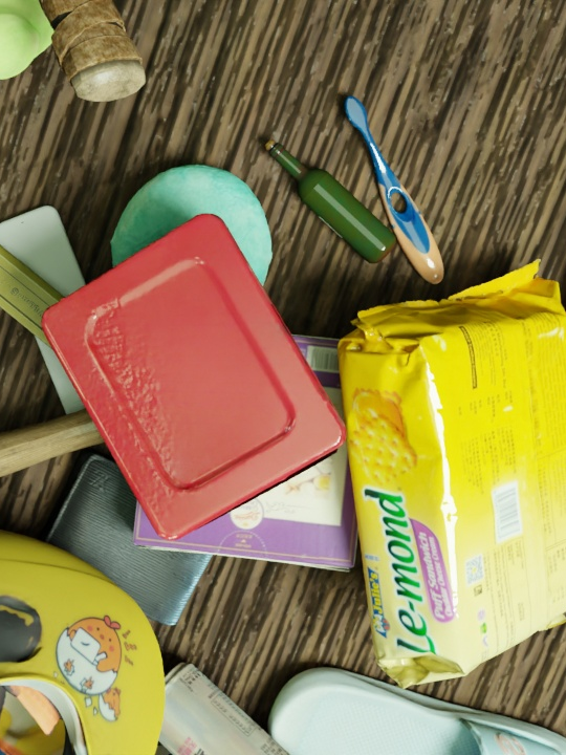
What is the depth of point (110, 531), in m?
0.650
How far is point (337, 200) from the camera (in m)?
0.612
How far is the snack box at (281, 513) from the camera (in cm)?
62.8
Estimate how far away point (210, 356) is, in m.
0.520
